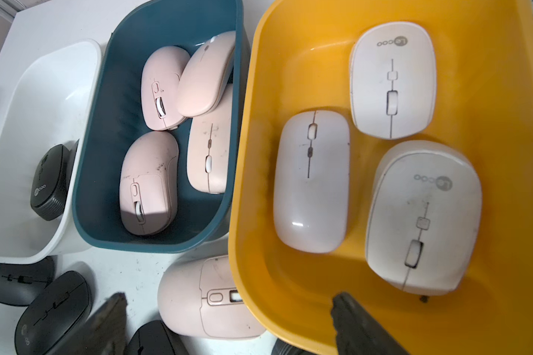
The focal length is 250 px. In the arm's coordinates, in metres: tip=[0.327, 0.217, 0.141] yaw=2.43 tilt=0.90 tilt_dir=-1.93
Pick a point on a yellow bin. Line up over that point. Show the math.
Yellow bin: pixel (513, 96)
Spot straight below the gripper: (291, 285)
Error right in the image ≈ 0.143 m
Error up in the image ≈ 0.099 m
Image right, in the arm's axes = (cos(yaw), sin(yaw)) = (cos(2.43), sin(2.43)) = (-0.757, 0.653)
Image up, in the arm's axes = (-sin(yaw), cos(yaw)) = (-0.653, -0.757)
Move = error right × image right + error up × image up = 0.143 × (-0.757, 0.653) + 0.099 × (-0.653, -0.757) = (-0.173, 0.018) m
Goal = tip + move = (0.327, 0.217) + (-0.173, 0.018) = (0.154, 0.235) m
Length of the move = √((-0.173)² + 0.018²) = 0.174 m
Lined up before the move (within 0.02 m)? 0.174 ≥ 0.02, so no
